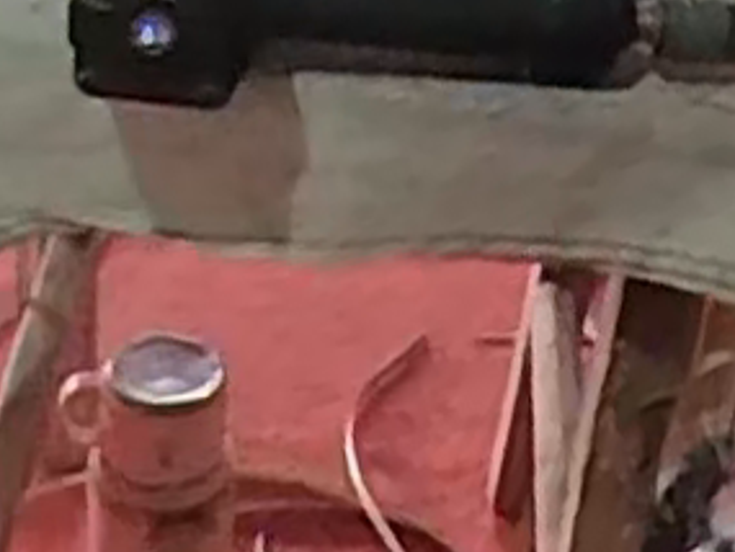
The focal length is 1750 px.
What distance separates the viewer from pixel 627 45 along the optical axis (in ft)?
2.137

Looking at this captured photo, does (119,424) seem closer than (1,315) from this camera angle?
Yes

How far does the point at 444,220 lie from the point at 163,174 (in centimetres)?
10.9

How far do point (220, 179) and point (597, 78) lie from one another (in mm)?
147

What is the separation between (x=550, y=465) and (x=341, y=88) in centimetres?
35.3

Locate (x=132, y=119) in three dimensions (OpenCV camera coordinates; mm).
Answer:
(-84, -56, 625)

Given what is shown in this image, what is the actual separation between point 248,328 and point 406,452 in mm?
143

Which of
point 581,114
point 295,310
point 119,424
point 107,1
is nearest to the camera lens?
point 107,1

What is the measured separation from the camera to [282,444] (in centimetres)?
118.2

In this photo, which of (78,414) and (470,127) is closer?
(470,127)

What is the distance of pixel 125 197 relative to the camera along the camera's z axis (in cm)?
66.6

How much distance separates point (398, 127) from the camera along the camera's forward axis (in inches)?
25.55

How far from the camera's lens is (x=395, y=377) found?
1278 mm

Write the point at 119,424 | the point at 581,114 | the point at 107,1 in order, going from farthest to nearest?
the point at 119,424 > the point at 581,114 > the point at 107,1

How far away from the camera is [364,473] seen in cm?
118.8

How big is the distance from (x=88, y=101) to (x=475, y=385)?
0.707 metres

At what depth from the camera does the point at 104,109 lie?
24.31 inches

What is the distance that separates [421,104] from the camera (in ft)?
2.116

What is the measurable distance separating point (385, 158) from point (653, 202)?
0.104 metres

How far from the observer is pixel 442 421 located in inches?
49.07

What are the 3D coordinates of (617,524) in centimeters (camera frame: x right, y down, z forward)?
(11.0, 11.0, 76.7)

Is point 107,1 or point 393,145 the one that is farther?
point 393,145

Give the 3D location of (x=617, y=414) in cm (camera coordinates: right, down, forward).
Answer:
(10.7, 5.9, 74.2)
